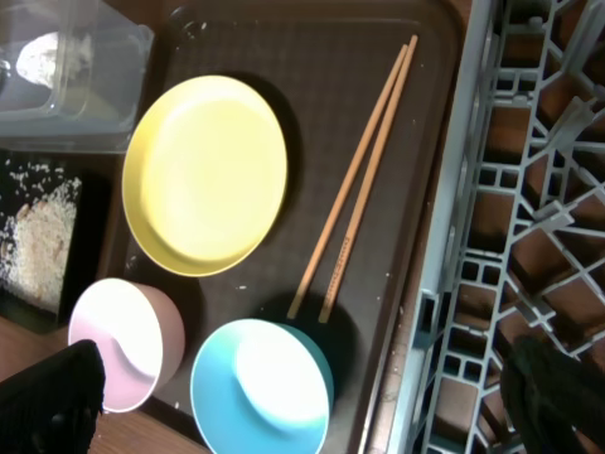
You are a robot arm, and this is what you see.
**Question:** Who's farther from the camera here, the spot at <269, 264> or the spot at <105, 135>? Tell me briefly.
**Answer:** That would be the spot at <105, 135>.

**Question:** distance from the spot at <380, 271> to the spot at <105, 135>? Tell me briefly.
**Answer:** About 0.331 m apart.

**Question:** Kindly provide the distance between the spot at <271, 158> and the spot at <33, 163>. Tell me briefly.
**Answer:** Close to 0.338 m.

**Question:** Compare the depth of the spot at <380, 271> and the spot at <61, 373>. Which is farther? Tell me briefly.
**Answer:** Looks like the spot at <380, 271>.

